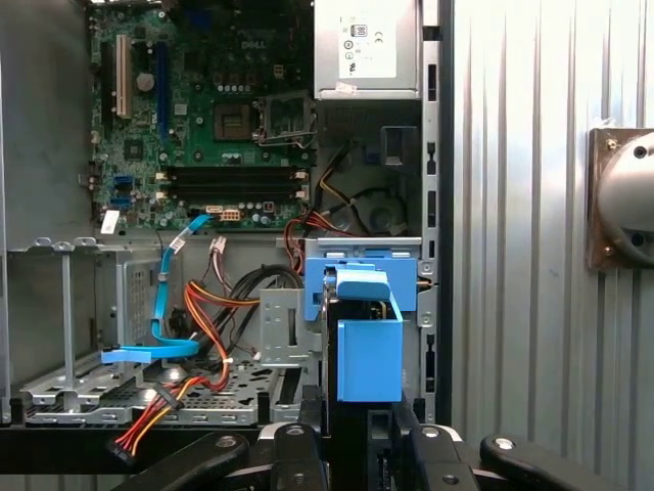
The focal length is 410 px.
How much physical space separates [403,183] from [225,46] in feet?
0.807

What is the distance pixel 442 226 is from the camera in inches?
11.52

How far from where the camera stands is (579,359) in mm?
468

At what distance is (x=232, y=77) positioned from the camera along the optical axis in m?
0.434

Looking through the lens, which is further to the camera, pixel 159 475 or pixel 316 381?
pixel 316 381

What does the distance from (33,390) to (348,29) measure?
370 millimetres

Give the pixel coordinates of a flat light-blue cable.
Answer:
[160,299]

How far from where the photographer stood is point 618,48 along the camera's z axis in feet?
1.505

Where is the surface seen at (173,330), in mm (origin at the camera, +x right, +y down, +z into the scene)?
(-163, 85, 427)

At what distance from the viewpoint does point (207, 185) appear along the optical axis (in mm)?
438

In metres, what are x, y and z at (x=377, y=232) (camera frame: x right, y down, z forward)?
(0.056, -0.020, 0.450)

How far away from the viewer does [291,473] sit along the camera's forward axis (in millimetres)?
90

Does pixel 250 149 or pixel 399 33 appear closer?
pixel 399 33

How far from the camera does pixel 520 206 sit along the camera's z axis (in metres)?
0.462

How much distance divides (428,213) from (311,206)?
0.180m

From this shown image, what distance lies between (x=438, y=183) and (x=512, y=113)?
23.7cm

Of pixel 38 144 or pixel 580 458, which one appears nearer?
pixel 38 144

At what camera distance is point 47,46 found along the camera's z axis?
1.237ft
